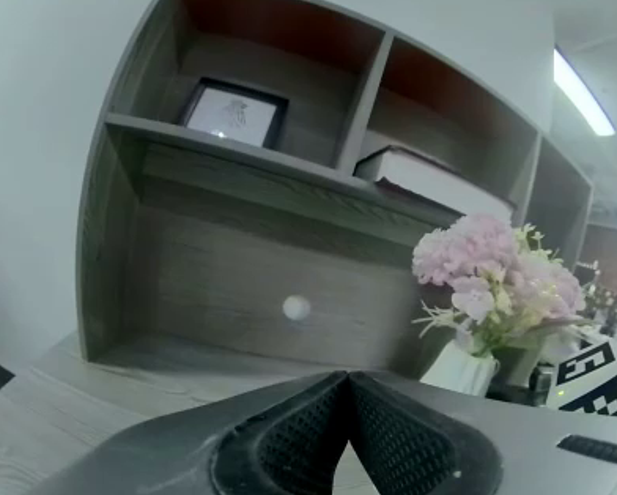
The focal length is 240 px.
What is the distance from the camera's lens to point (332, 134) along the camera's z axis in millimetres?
388

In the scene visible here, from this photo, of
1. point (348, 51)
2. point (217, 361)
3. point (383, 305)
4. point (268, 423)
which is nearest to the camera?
point (268, 423)

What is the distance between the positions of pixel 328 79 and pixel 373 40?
4.67 inches

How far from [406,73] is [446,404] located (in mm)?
427

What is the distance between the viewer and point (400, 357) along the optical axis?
1.564 ft

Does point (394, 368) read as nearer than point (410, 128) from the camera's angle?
No

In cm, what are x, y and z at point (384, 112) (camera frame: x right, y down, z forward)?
(13.3, -24.7, 38.6)

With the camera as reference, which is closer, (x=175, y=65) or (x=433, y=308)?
(x=175, y=65)

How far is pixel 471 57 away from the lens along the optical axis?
38.2 centimetres

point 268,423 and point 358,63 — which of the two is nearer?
point 268,423

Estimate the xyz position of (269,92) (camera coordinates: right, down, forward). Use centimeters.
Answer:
(-7.0, -26.1, 36.5)

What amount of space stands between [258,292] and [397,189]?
28.9 cm

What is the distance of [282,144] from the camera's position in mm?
382

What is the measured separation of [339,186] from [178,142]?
22.4 centimetres

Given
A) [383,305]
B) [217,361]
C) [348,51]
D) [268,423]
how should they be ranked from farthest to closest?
[383,305] → [217,361] → [348,51] → [268,423]

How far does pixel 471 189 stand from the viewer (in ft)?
0.86

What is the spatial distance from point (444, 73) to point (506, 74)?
1.143 feet

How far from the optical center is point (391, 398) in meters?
0.08

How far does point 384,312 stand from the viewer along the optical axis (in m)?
0.45

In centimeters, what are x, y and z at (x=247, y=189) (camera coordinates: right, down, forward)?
(-9.9, -9.3, 38.1)

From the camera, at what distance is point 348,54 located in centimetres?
31.6

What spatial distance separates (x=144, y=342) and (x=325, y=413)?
1.416 ft

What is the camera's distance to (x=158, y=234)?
0.38 m
